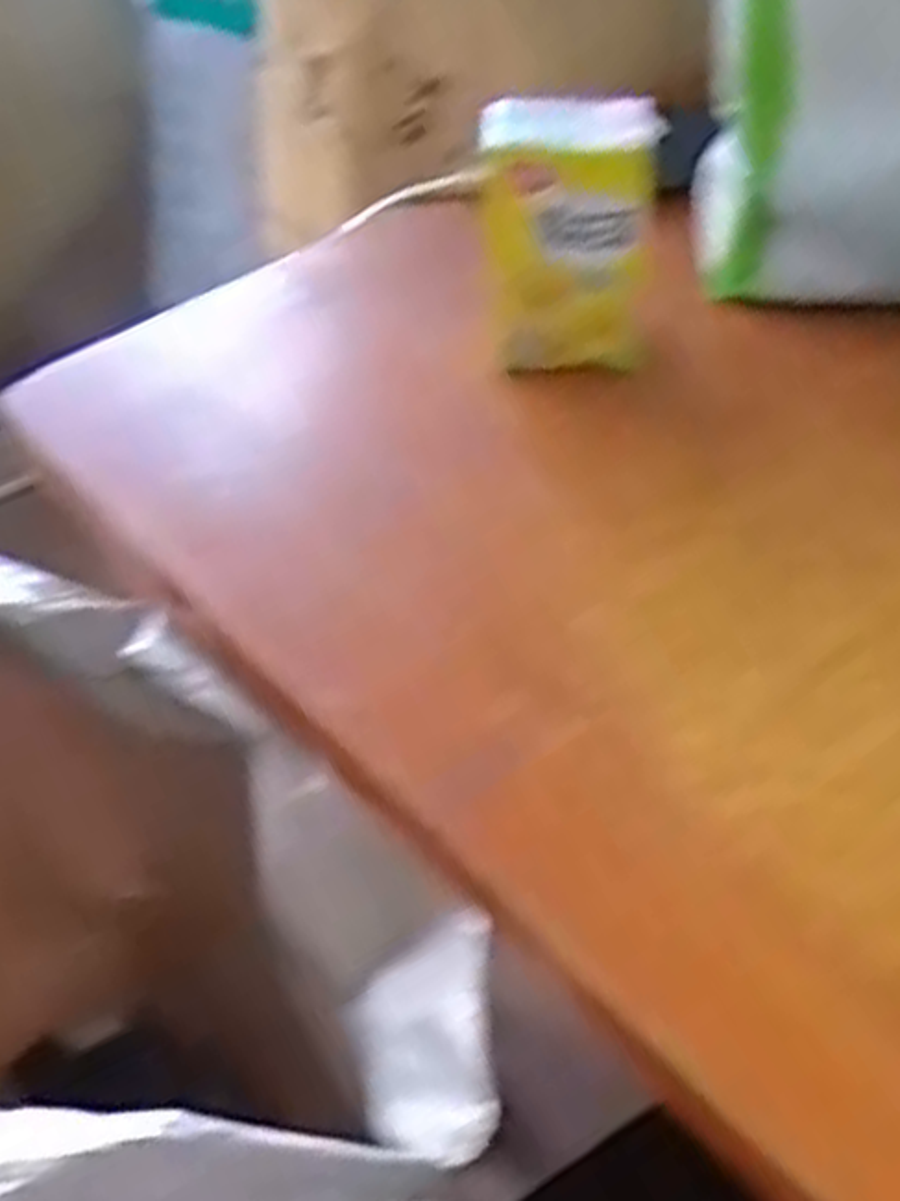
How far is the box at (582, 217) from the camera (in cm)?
58.6
